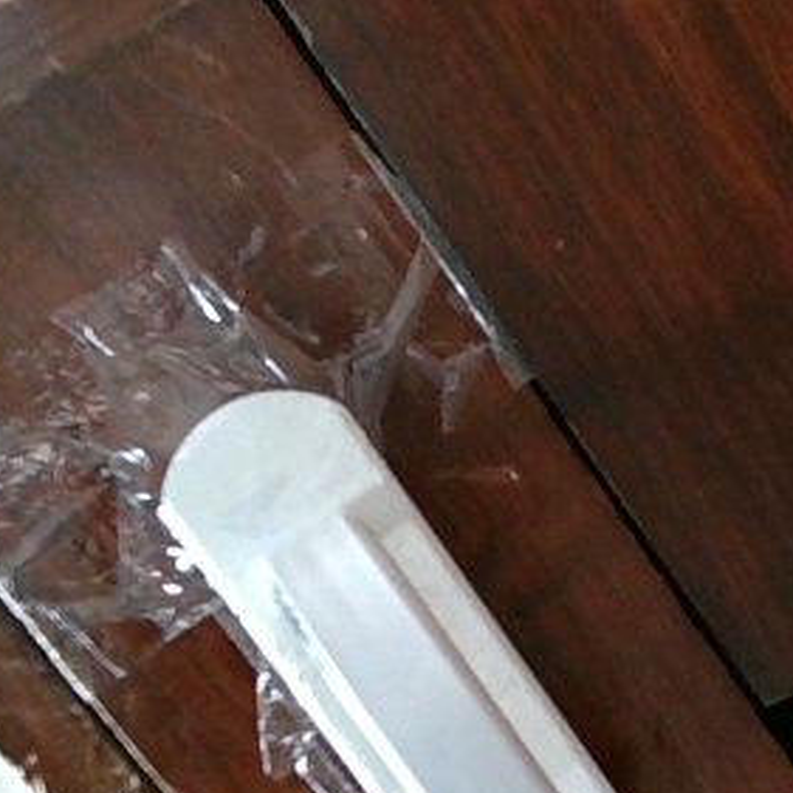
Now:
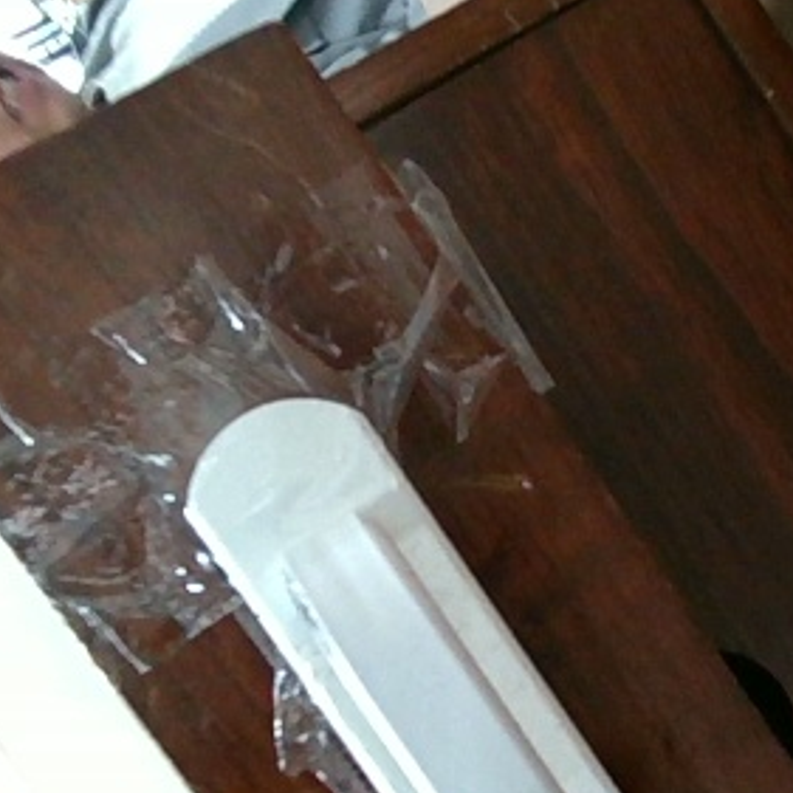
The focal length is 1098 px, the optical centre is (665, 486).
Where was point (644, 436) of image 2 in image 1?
[736, 397]
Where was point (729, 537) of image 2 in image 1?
out of view
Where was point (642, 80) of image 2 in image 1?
out of view
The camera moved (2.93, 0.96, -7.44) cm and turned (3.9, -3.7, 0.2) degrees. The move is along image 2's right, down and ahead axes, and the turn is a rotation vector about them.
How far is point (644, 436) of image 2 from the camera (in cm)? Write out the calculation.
Match in image 1: (736, 397)
Lens distortion: small
Corrected for the turn = (736, 397) rotated by (-3.9, 3.7, -0.2) degrees = (807, 471)
Parallax in x = 807 - 644 = 163 px
Pixels from centre = 807 - 665 = 142 px
Depth = (focal length * move right - pixels from centre * move ahead) / parallax = (1098 * 2.93 - 142 * (-7.44)) / 163 = (3217.14 - (-1056.48)) / 163 = 4273.62 / 163 = 26.2 cm
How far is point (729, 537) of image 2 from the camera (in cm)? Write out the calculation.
Match in image 1: out of view, so can't triangulate
Estimated depth ≈ 26.8 cm
